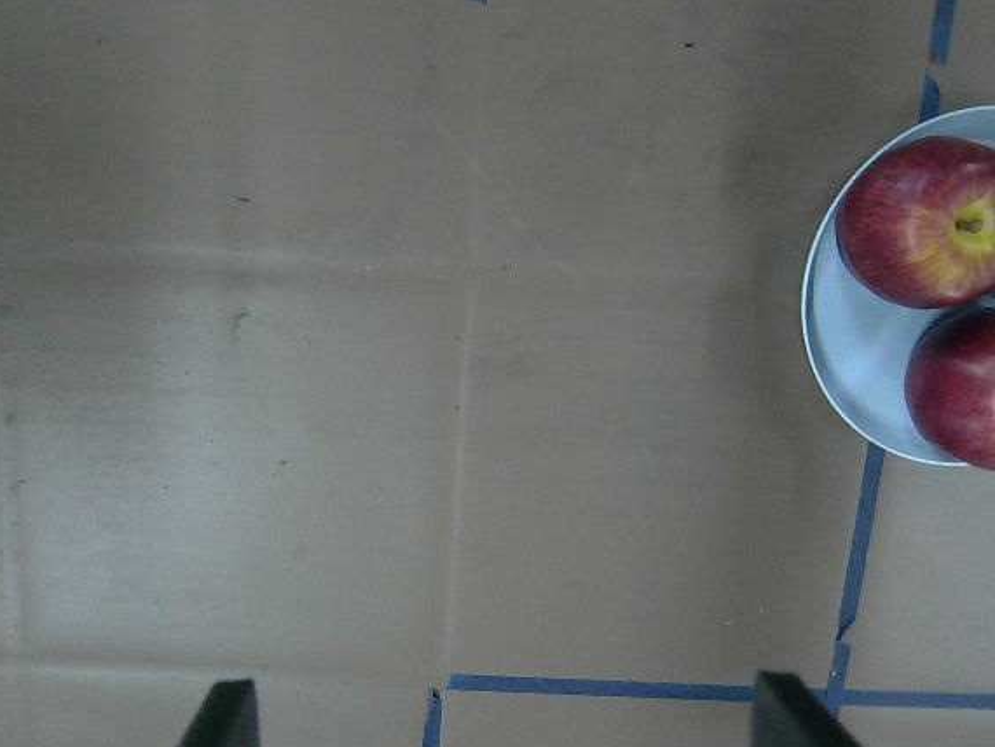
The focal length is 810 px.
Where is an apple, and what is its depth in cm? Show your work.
Location: (915, 220)
Opposite edges: (915, 140), (915, 306)
Size in pixels = 306 - 140 = 166 px
Actual size ≈ 7.6 cm
Distance = focal length · actual size / size in pixels = 810 · 7.6 / 166 = 37.1 cm
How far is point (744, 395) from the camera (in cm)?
44.1
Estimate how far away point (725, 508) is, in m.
0.454
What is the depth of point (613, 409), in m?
0.442
